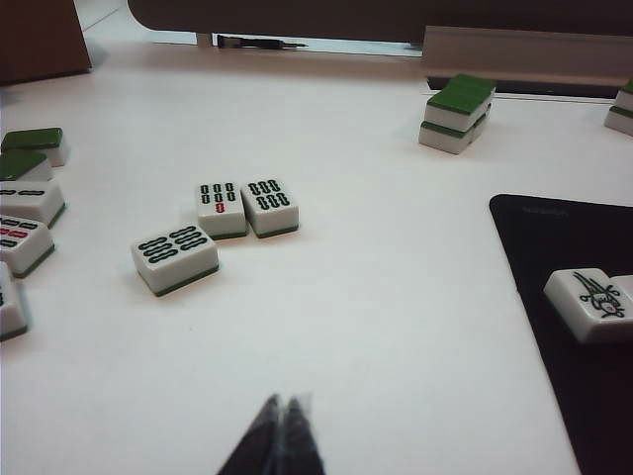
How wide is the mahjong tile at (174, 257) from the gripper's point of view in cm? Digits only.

4.8

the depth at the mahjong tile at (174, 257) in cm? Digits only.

27.1

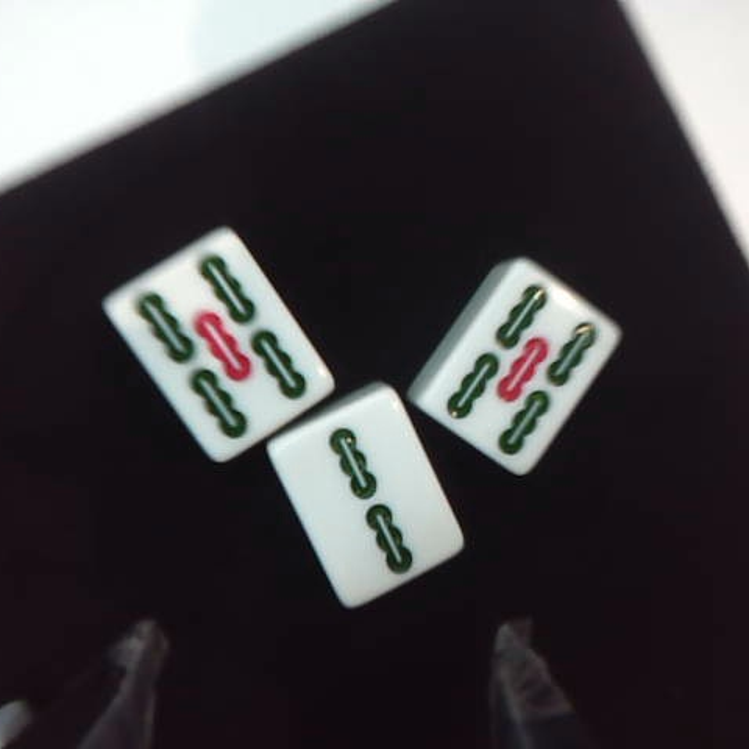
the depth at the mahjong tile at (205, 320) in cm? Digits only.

15.5

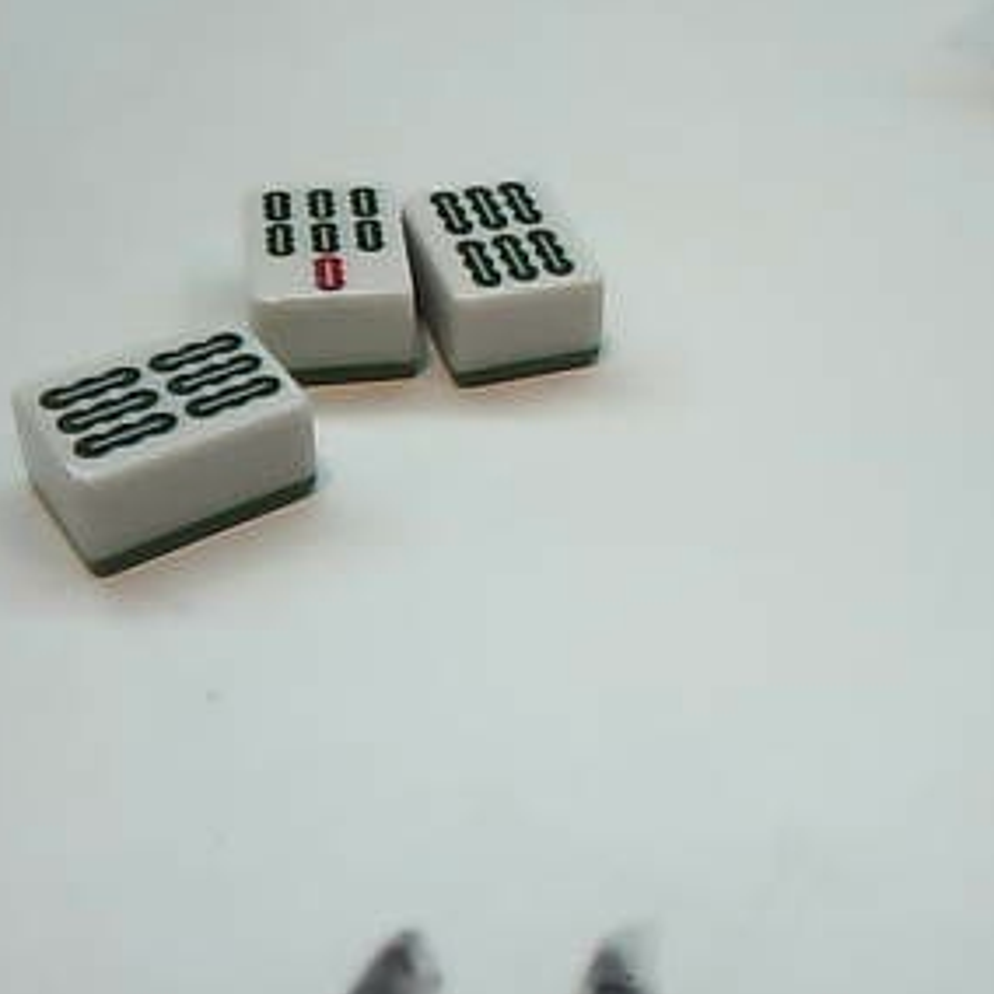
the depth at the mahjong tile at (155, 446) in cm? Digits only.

27.2

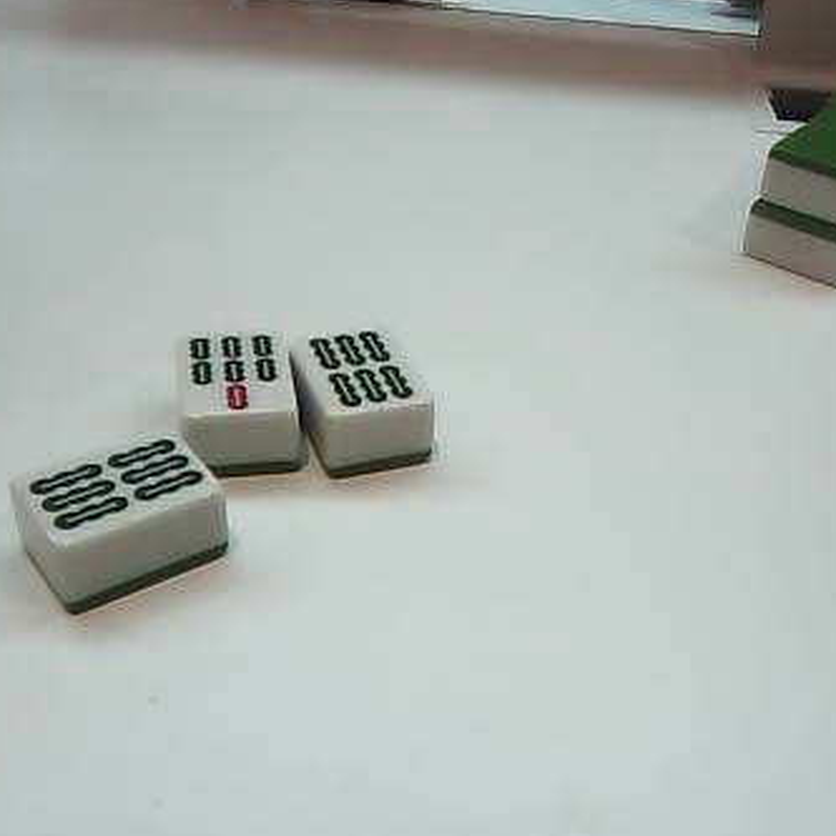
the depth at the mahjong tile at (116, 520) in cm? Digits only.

27.2

